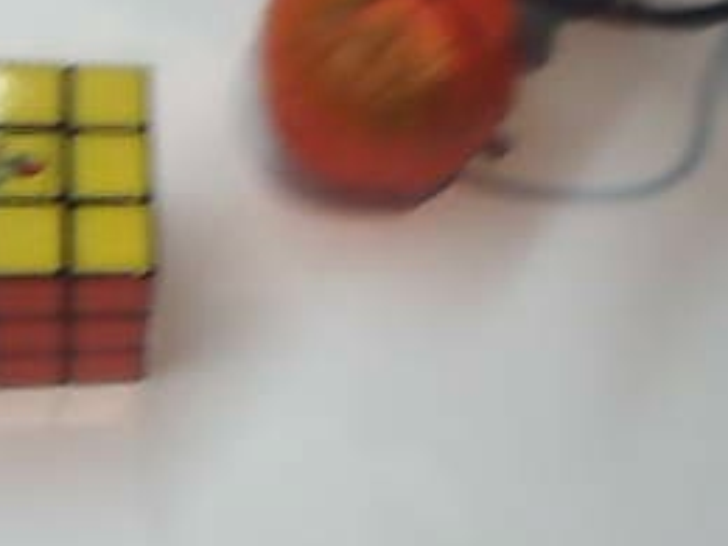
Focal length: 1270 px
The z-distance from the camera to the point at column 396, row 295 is 13.8 inches.
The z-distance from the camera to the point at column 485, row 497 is 12.9 inches.
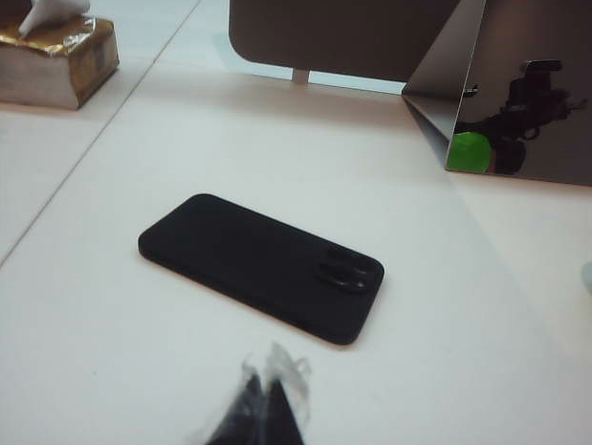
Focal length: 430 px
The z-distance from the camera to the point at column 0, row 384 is 8.5 inches.
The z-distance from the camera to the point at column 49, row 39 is 17.3 inches.
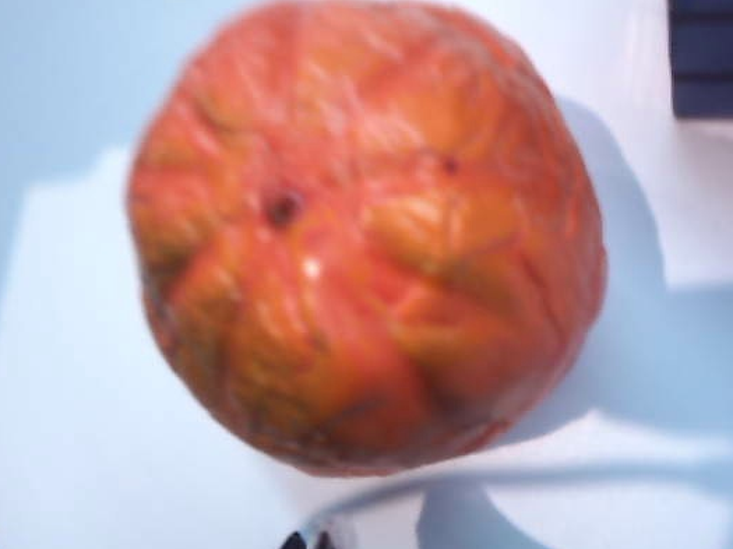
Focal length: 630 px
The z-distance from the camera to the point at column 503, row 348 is 3.0 inches.
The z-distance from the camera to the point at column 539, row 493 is 4.9 inches.
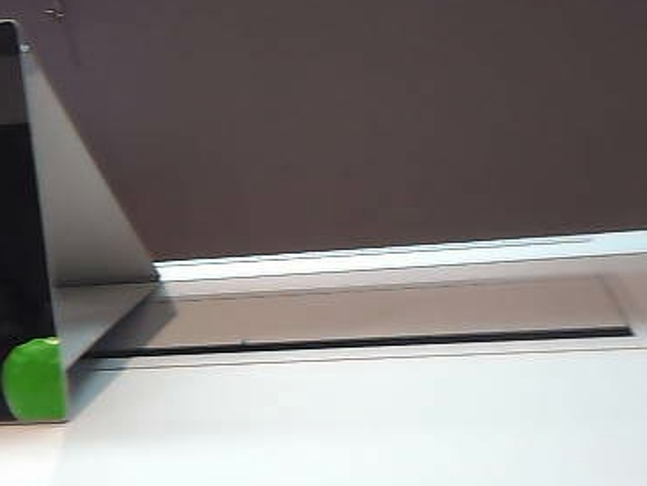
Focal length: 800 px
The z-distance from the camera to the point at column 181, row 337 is 22.5 inches.
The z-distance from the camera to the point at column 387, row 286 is 24.7 inches.
